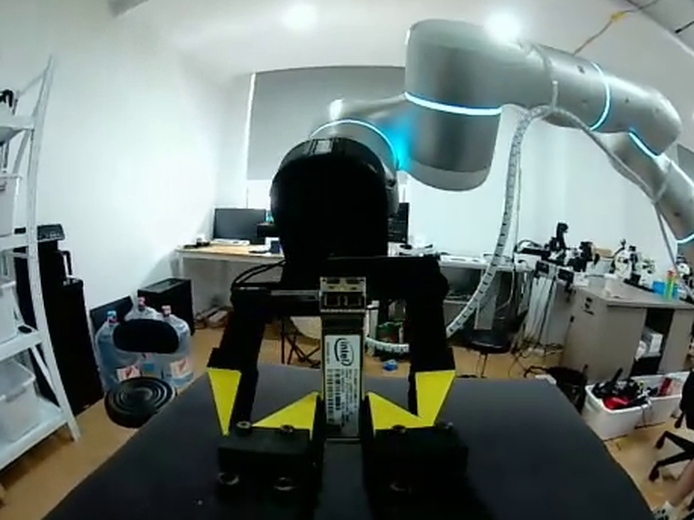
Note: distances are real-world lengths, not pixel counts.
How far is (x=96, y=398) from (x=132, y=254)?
1.166 metres

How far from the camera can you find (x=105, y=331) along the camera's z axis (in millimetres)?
1430

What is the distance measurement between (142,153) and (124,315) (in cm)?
127.1

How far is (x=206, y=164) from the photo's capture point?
2.912 metres

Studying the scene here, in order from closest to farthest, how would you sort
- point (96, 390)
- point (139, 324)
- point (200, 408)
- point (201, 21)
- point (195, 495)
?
1. point (195, 495)
2. point (200, 408)
3. point (139, 324)
4. point (96, 390)
5. point (201, 21)

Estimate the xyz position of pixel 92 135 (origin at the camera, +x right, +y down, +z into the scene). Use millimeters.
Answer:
(-1711, -879, 1523)

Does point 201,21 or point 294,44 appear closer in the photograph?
point 201,21

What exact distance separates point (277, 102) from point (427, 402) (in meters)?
3.400

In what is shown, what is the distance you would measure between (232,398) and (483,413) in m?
0.445

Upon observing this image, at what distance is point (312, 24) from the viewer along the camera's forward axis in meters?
2.128

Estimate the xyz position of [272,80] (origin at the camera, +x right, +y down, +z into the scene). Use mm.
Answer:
(-776, -1922, 2948)

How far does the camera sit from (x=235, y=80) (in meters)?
2.998

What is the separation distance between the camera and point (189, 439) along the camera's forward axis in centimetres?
34.1

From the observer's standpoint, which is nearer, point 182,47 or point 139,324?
point 139,324

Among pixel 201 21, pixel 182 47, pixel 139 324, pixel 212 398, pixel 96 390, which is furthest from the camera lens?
pixel 182 47

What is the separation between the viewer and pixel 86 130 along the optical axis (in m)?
1.462

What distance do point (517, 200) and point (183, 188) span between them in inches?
122.88

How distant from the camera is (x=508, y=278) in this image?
2.566 m

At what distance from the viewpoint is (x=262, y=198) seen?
3.138 metres

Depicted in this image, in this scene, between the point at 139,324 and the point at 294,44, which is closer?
the point at 139,324

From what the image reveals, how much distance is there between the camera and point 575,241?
255.8cm

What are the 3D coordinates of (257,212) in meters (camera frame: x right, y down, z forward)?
(-0.894, -0.485, 3.095)

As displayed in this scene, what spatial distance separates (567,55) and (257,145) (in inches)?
126.69
